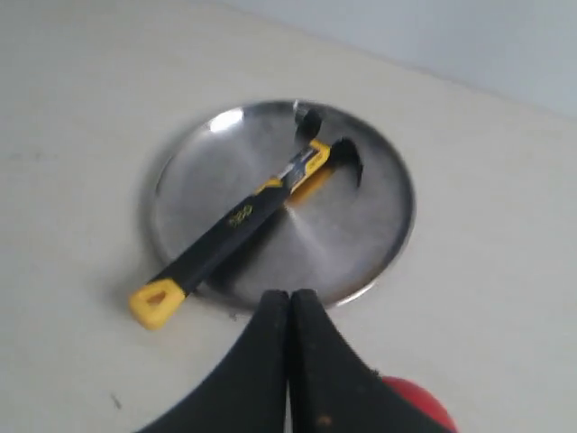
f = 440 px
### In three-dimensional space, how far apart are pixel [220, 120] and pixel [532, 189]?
About 344mm

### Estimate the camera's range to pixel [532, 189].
About 468mm

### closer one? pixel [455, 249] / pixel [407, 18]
Pixel [455, 249]

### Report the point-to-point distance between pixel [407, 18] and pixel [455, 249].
About 284mm

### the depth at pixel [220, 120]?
About 507mm

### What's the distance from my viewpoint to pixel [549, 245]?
About 428mm

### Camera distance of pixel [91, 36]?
About 634mm

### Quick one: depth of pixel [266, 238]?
About 429mm

